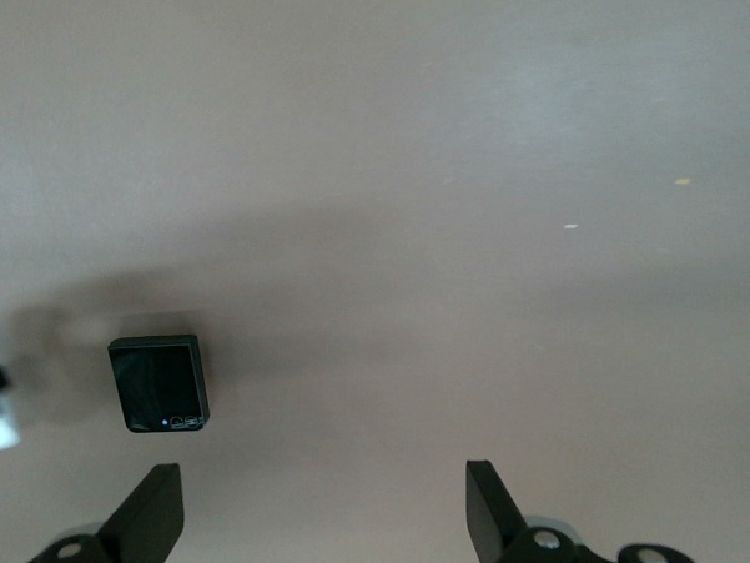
The phone's position minus the fingertip position, in camera axes x right, y down, z forward, units of centimeters: what is it? (-15.2, 1.5, 23.7)
